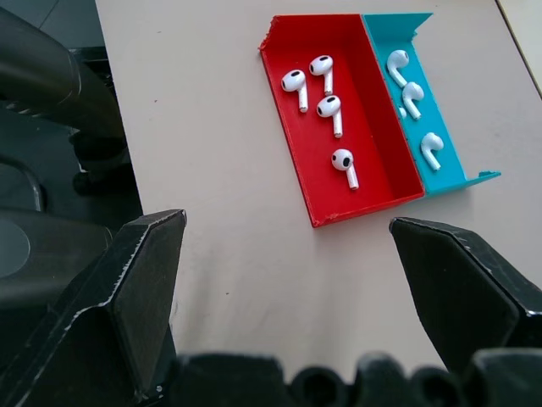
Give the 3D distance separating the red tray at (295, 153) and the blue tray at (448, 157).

13.4 cm

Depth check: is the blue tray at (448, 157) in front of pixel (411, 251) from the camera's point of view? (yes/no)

No

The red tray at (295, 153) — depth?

23.7 cm

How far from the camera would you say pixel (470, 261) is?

6.8 cm

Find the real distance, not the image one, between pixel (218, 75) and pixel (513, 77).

29.0 cm

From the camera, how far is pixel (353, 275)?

22.4 cm

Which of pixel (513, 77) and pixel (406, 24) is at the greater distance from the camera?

Pixel (513, 77)

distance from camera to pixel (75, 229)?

36.1 cm

